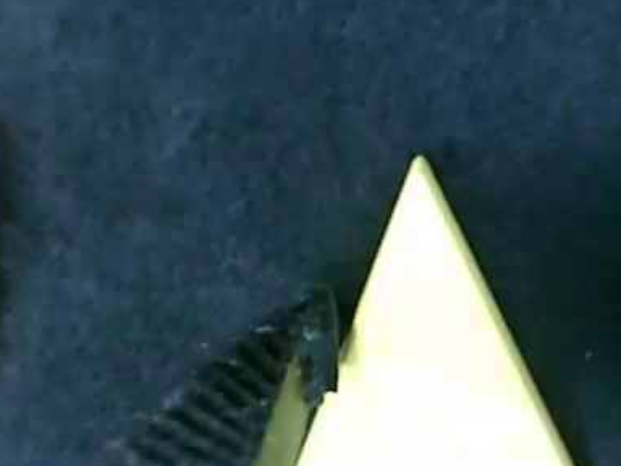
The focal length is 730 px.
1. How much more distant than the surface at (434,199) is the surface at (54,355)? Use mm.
22 mm, approximately.
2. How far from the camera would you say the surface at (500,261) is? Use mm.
Approximately 118 mm.
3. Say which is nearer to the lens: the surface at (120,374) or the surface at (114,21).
The surface at (114,21) is in front.
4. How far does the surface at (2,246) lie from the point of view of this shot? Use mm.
Roughly 123 mm from the viewpoint.
